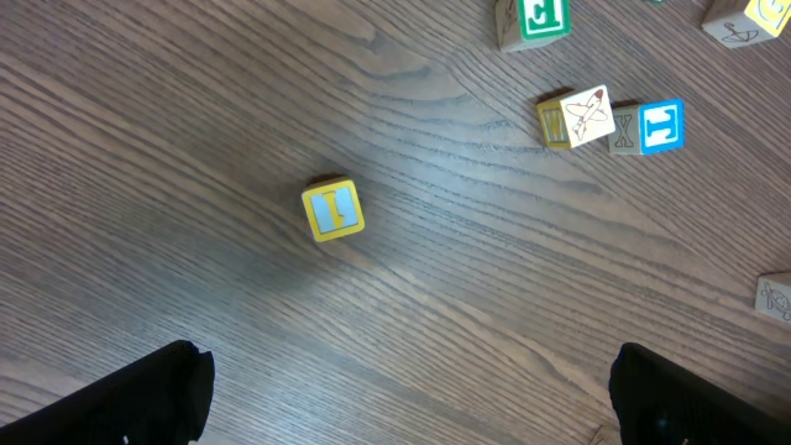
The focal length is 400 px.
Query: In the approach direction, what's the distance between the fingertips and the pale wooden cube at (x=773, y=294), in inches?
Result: About 7.0 inches along the axis.
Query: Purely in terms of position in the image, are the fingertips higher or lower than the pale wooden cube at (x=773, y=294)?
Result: The fingertips are lower in the image.
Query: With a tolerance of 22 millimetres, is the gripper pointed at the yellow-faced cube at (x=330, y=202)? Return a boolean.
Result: false
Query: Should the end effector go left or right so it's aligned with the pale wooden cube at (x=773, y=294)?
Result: Right for the pale wooden cube at (x=773, y=294).
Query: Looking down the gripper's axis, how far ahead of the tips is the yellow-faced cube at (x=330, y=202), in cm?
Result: 13.5 centimetres.
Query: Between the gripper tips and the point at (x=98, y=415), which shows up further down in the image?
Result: In the image, the point at (x=98, y=415) appears further down.
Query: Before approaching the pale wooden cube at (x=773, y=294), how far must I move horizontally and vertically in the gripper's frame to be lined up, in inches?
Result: Move 11.3 inches to the right and 4.3 inches down.
